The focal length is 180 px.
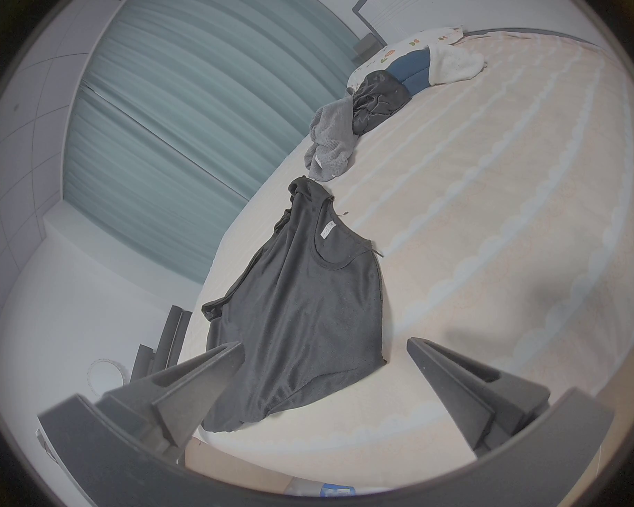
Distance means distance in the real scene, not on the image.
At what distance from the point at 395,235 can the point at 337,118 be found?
0.344 metres

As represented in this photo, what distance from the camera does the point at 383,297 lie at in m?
0.168

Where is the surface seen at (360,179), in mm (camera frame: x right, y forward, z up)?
(78, 304, 133)

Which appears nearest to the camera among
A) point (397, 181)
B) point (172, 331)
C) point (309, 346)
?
point (309, 346)

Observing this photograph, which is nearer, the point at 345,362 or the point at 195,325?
the point at 345,362

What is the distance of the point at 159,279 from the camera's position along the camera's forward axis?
6.385 ft

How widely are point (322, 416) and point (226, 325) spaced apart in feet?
1.213

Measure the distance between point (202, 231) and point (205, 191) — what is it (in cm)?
49.4

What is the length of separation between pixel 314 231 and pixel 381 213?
0.127 m

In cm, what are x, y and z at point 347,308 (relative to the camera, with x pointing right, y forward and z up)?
(3.4, 19.1, -6.0)

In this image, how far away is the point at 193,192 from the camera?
1489 mm

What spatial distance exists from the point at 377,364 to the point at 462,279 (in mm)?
101

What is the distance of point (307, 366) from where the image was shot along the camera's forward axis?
0.602 feet

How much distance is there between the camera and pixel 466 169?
15.4cm

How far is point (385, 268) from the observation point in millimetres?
183

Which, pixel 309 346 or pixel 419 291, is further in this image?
pixel 309 346

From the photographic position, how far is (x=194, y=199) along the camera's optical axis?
1541 mm

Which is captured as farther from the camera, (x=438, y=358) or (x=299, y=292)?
(x=299, y=292)

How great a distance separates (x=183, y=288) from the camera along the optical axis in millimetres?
2168

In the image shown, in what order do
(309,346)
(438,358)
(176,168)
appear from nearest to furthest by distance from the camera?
(438,358), (309,346), (176,168)

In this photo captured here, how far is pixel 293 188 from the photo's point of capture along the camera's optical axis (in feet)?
1.313

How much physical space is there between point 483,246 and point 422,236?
0.200 feet

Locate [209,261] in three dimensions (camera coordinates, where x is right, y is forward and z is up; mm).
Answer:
(-1385, 2108, -106)
